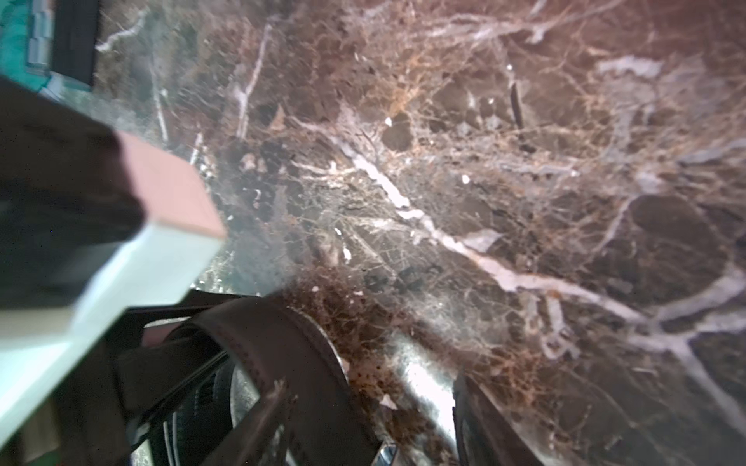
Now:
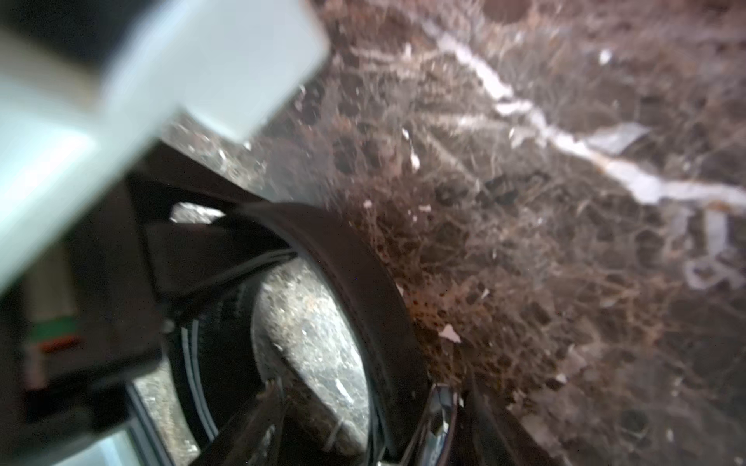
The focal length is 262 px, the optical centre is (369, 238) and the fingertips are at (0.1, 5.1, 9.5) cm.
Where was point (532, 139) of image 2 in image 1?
[427, 239]
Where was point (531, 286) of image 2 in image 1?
[442, 358]
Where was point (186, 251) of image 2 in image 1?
[152, 368]
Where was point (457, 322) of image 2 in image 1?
[392, 391]
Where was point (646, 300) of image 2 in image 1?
[521, 368]
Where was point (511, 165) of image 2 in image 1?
[415, 259]
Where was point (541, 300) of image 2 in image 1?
[450, 370]
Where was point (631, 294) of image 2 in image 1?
[510, 364]
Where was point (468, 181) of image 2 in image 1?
[387, 271]
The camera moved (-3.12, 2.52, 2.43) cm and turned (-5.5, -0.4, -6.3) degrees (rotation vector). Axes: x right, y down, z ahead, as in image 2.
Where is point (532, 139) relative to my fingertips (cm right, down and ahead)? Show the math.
Match in image 1: (427, 239)
Lens distortion: small
With the camera's turn undone = (427, 239) rotated by (5.5, 0.4, 6.3) degrees = (430, 220)
Parallax in x = 430 - 532 = -102 px
Pixels from centre = 430 - 369 = 61 px
Depth = (focal length * move right - pixels from centre * move ahead) / parallax = (262 * (-3.12) - 61 * 2.43) / (-102) = (-817.44 - 148.23) / (-102) = -965.67 / (-102) = 9.5 cm
Right of the camera: about 5.9 cm
Down from the camera: about -3.4 cm
Offset = (right, down, depth) - fingertips = (5.9, -3.4, 9.5) - (0.1, 5.1, 9.5) = (5.8, -8.5, 0.0) cm
Would the fingertips close on that exact spot? no
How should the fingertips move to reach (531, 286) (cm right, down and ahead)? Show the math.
Match in image 1: (442, 358)
Lens distortion: small
With the camera's turn undone = (442, 358) rotated by (5.5, 0.4, 6.3) degrees = (429, 336)
Parallax in x = 429 - 531 = -102 px
Pixels from centre = 429 - 369 = 60 px
Depth = (focal length * move right - pixels from centre * move ahead) / parallax = (262 * (-3.12) - 60 * 2.43) / (-102) = (-817.44 - 145.8) / (-102) = -963.24 / (-102) = 9.4 cm
Right of the camera = (x - centre x) * depth / focal length = (531 - 369) * 9.4 / 262 = 5.8 cm
Down from the camera = (y - centre y) * depth / focal length = (286 - 238) * 9.4 / 262 = 1.7 cm
Offset = (right, down, depth) - fingertips = (5.8, 1.7, 9.4) - (0.1, 5.1, 9.5) = (5.7, -3.4, -0.1) cm
Would the fingertips close on that exact spot? no
